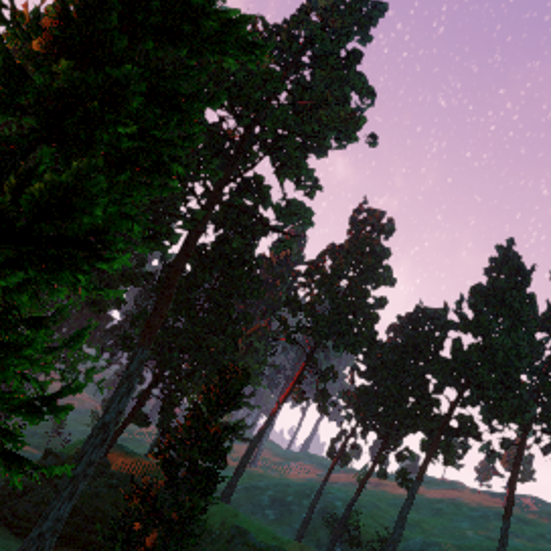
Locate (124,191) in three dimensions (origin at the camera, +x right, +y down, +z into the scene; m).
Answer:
(-3.01, -1.79, 13.31)

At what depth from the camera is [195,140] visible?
13768mm

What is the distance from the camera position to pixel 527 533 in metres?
82.7

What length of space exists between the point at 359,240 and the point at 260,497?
105ft

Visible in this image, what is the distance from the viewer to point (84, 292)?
11.5m

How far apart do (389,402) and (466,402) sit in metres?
11.3

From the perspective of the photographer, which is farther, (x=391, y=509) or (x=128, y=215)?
(x=391, y=509)

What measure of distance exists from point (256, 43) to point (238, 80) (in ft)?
122

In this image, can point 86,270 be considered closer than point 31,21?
Yes

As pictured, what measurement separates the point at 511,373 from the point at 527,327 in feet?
17.0

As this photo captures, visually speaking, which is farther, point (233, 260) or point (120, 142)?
point (233, 260)

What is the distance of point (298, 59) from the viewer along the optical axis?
57430 mm

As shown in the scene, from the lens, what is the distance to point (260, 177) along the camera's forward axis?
53.1 meters

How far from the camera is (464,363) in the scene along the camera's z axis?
186ft

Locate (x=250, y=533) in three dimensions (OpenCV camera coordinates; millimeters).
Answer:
(-1533, 18346, 54264)

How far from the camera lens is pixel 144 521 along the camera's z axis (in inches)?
1316

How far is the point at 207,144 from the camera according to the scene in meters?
55.3

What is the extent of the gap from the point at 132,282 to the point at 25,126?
52.9 feet

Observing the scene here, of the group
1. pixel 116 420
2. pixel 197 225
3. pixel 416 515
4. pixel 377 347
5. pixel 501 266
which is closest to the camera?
pixel 116 420

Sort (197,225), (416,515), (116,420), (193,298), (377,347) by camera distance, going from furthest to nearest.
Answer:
(416,515) > (377,347) > (193,298) > (197,225) > (116,420)

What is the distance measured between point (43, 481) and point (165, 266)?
61.5 ft

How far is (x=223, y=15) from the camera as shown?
11.9 meters

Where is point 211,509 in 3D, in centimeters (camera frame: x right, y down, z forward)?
(-467, 1750, 5720)
